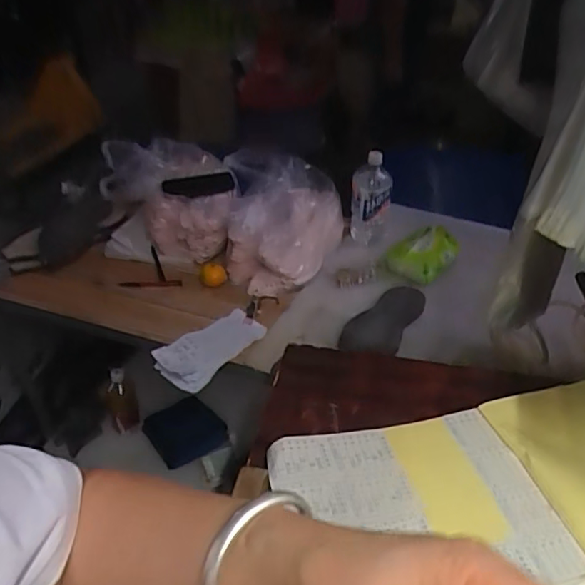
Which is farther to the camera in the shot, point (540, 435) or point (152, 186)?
point (152, 186)

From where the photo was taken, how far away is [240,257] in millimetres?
1130

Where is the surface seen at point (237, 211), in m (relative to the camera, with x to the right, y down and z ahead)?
(-0.108, -0.161, 1.082)

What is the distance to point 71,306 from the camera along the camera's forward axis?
1.067 metres

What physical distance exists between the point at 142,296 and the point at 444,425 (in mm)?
696

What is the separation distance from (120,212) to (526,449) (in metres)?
0.995

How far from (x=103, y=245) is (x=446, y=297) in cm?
74.1

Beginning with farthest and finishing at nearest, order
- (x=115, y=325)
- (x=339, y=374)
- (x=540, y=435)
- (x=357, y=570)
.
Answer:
1. (x=115, y=325)
2. (x=339, y=374)
3. (x=540, y=435)
4. (x=357, y=570)

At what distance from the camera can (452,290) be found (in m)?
1.092

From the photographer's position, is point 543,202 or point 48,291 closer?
point 543,202

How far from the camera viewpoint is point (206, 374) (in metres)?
0.940

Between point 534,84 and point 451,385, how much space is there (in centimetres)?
42.4

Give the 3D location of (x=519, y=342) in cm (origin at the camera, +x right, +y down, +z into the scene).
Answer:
(41.0, 9.1, 98.7)

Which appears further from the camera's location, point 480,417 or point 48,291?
point 48,291

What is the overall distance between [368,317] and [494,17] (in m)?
0.540

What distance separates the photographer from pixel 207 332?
1012mm

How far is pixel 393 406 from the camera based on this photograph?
2.080 feet

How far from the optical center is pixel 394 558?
0.204 meters

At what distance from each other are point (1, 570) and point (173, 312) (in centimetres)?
82.2

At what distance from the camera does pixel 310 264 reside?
106.7 centimetres

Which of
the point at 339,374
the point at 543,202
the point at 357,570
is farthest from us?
the point at 339,374

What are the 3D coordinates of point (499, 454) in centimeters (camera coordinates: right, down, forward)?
(21.8, 17.1, 57.4)

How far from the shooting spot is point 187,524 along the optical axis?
29.7cm
